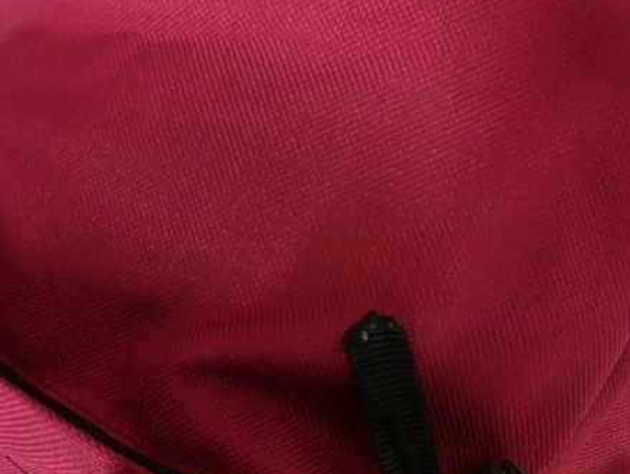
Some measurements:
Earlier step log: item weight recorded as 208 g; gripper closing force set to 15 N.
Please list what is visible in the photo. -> The view shows red woven fabric, a black ribbed strap-like piece, and a thin dark line at the lower left.
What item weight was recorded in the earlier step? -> 208 g
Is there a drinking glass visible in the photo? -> No, there is not.
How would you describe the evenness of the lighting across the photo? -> Uneven, with bright and shadowed areas.
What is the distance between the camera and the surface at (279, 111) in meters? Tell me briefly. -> Somewhere near 0.094 m.
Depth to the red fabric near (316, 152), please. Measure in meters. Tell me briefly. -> It's roughly 0.095 m from the lens.
